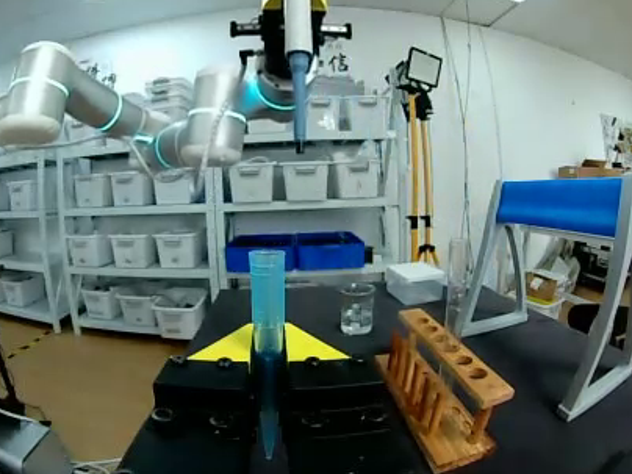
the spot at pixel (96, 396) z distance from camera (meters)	1.29
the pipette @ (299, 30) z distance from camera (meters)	0.24
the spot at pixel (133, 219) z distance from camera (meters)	2.31
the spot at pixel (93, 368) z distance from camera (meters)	1.54
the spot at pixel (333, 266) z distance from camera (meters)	2.01
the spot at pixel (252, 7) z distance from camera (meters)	2.28
